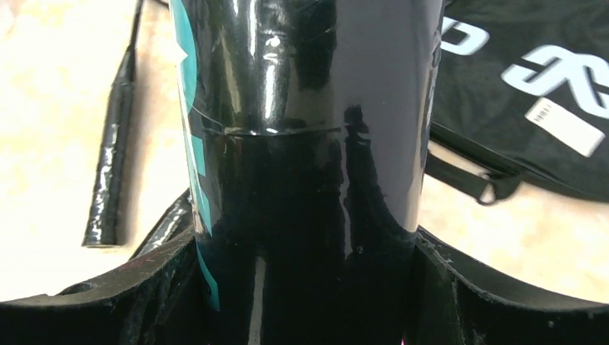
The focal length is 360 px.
Q1. please estimate depth for the spot at pixel column 253, row 336
In cm, please.
A1. 9.3 cm.

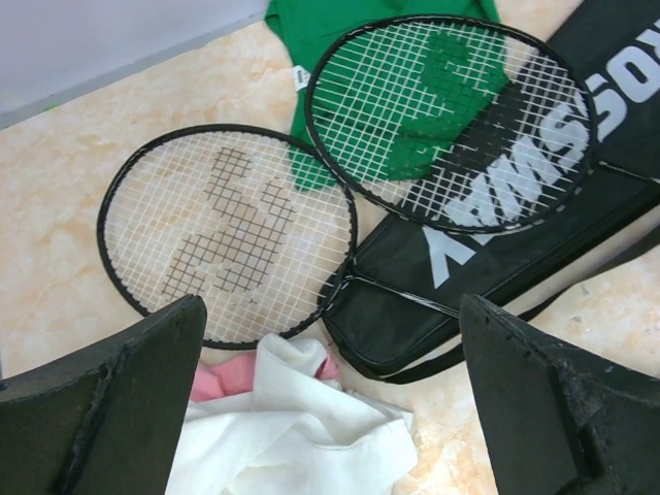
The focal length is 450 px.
Q2. please estimate depth for the spot at pixel column 487, row 133
In cm, please.
A2. 39.6 cm.

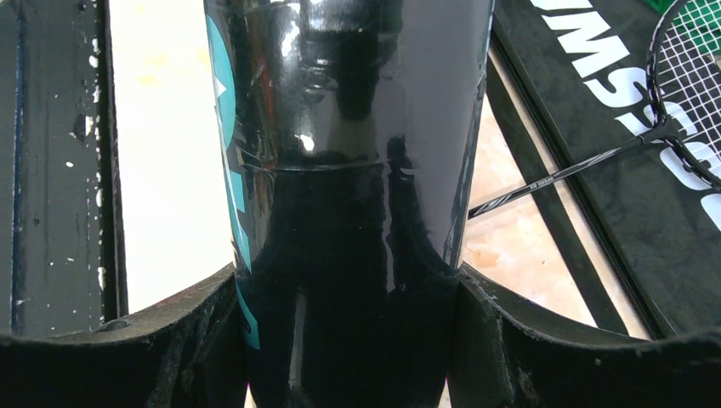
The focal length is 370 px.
Q3. please estimate depth for the spot at pixel column 127, row 73
In cm, please.
A3. 31.9 cm.

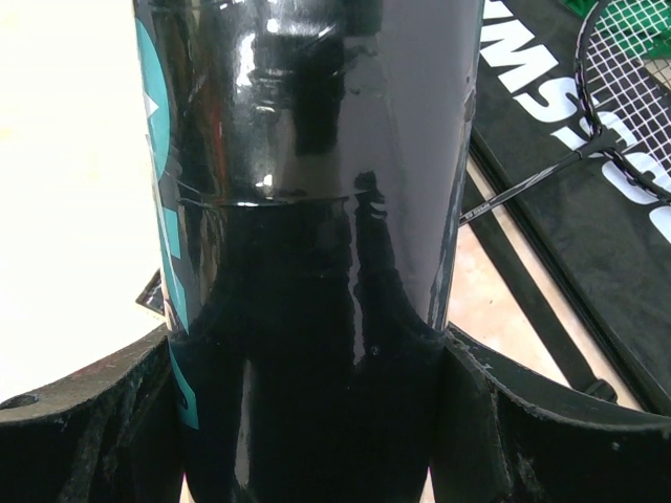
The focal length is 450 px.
Q4. please estimate depth for the spot at pixel column 90, row 280
In cm, please.
A4. 29.5 cm.

